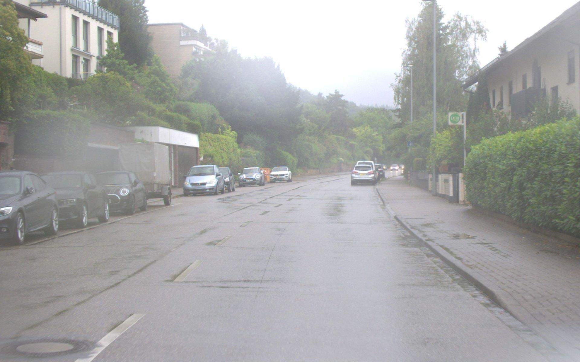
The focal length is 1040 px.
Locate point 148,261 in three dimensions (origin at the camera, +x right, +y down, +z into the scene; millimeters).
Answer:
(-2171, 1298, 16105)

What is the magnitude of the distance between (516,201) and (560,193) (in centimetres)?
545

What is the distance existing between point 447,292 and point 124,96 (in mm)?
49423

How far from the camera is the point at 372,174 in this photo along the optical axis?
76075 mm

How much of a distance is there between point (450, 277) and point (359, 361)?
231 inches

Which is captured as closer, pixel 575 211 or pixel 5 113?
pixel 575 211

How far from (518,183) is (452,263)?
852 centimetres

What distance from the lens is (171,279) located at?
13376 mm

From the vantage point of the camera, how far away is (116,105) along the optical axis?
191 feet

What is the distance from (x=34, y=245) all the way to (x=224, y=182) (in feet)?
108

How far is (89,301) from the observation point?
11.4 metres

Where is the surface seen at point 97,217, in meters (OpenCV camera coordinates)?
(-4.84, 1.02, 26.30)

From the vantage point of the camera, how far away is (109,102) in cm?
5990

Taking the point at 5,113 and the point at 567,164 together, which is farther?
the point at 5,113

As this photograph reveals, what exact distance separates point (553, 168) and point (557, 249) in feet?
10.9

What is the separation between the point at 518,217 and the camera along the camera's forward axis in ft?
79.6

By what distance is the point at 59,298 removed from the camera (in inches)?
459

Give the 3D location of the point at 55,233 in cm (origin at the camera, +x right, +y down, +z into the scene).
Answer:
(-544, 130, 2415)

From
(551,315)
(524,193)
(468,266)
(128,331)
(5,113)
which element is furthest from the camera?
(5,113)

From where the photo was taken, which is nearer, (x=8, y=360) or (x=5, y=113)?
(x=8, y=360)

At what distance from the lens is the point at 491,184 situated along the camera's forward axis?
28133 millimetres

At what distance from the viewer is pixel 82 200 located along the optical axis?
84.7ft

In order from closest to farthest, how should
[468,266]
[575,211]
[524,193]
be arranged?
[468,266] → [575,211] → [524,193]
